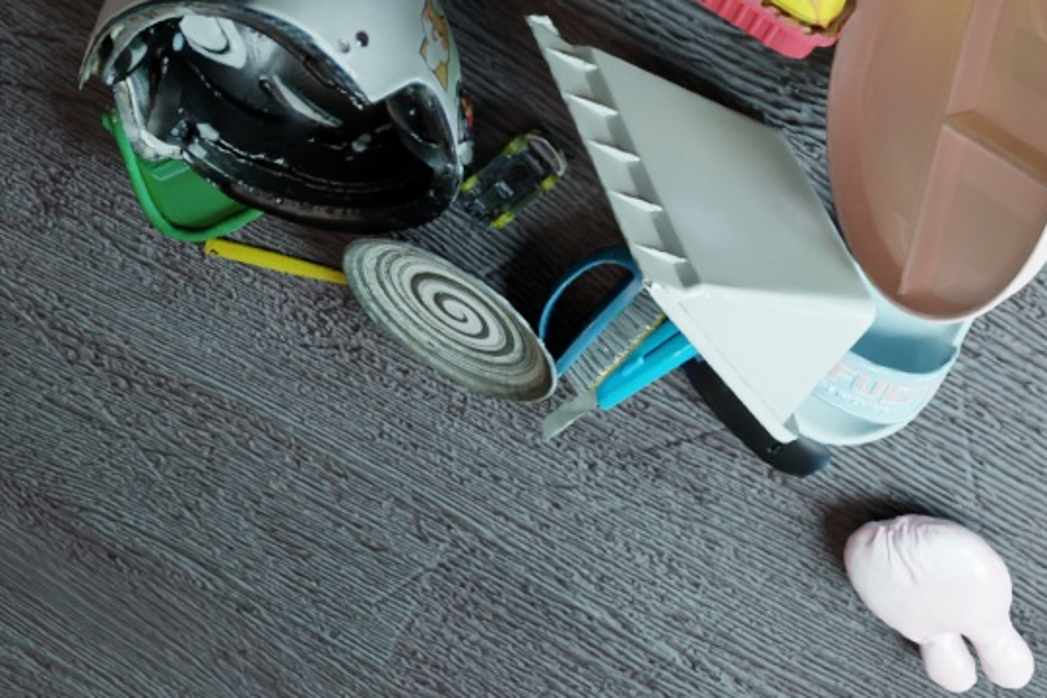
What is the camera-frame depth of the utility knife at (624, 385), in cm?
128.3
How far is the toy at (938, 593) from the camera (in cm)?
128.0
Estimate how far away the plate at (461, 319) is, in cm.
126.1
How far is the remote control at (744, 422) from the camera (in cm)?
126.3
